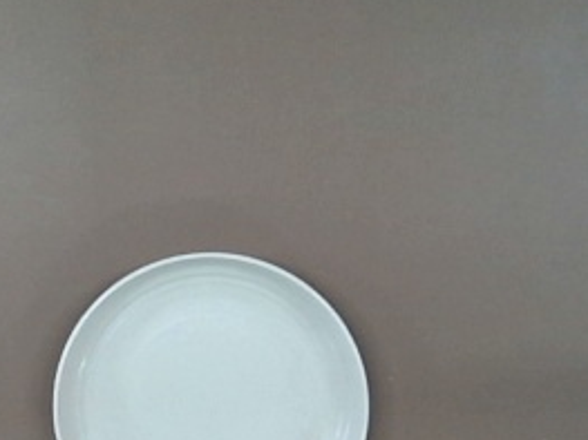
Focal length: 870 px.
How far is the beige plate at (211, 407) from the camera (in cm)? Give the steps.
Real size ≈ 19.7 cm
Edges: (54, 407), (367, 407)
Size in pixels = 367 - 54 = 313 px
Depth = focal length · real size / size in pixels = 870 · 19.7 / 313 = 54.8 cm
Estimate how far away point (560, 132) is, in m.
0.533
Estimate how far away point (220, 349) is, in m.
0.555
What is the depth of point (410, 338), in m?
0.553
